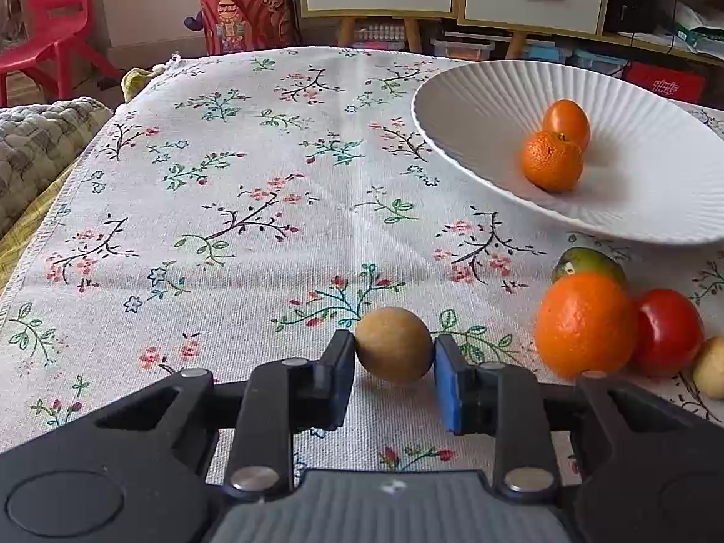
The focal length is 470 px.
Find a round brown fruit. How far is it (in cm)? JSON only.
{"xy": [393, 344], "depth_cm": 14.6}
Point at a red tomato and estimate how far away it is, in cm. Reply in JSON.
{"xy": [666, 332], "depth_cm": 15.6}
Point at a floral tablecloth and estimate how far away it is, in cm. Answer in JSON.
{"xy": [258, 197], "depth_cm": 24.7}
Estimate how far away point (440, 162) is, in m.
0.28
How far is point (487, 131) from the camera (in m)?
0.28
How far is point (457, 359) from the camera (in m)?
0.12
